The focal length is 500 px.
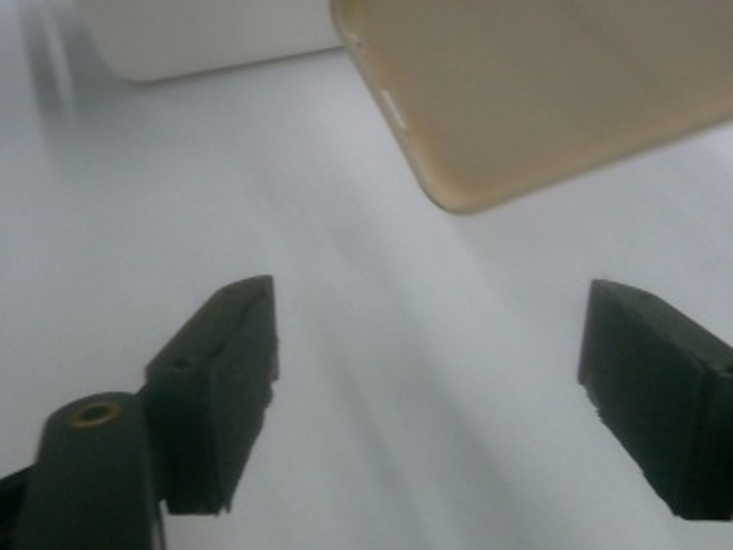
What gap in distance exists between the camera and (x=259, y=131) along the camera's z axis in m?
0.258

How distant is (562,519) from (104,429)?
6.60 inches

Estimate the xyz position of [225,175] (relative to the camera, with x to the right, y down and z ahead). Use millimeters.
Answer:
(-67, -48, 242)

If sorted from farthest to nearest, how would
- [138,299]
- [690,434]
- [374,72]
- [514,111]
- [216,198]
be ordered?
[216,198]
[138,299]
[374,72]
[514,111]
[690,434]

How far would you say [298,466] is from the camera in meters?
0.179

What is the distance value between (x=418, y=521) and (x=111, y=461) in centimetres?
14.0

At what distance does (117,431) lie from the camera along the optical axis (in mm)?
62

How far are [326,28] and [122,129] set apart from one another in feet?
0.397

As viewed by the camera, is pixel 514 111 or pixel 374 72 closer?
pixel 514 111

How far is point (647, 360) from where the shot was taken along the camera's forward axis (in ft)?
0.265

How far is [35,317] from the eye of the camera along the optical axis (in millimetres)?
199

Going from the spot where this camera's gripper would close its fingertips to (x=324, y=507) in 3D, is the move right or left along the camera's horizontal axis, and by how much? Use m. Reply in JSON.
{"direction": "left", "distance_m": 0.027}

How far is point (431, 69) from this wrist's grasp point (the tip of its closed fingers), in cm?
7.9

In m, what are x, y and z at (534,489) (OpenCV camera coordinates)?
(0.062, 0.079, 0.180)

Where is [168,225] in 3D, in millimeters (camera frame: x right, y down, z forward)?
(-88, -22, 225)

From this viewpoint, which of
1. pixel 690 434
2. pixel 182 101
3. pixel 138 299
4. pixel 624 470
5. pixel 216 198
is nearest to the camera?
pixel 690 434

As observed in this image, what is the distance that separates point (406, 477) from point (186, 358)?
0.433 feet

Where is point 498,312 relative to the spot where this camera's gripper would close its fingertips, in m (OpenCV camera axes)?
(0.045, 0.010, 0.104)

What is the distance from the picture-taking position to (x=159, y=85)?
0.881 feet

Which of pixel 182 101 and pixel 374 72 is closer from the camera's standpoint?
pixel 374 72

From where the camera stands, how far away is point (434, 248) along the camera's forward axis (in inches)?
9.08

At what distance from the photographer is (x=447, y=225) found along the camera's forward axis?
0.238 metres

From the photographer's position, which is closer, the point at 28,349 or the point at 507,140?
the point at 507,140

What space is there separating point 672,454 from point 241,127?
23.8cm

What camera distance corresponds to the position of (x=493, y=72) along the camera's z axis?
140mm

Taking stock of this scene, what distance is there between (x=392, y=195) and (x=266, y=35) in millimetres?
113

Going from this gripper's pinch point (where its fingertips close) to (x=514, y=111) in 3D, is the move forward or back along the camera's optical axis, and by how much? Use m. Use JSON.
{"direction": "forward", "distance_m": 0.026}
